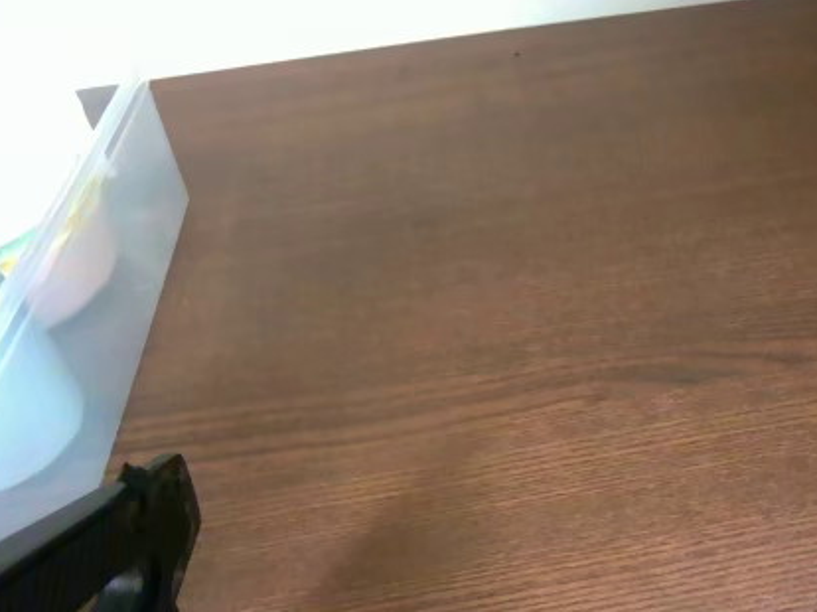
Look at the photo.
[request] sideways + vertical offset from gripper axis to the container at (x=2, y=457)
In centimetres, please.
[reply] left: 16.7 cm, then down: 7.8 cm
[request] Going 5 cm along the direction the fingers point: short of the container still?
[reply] yes
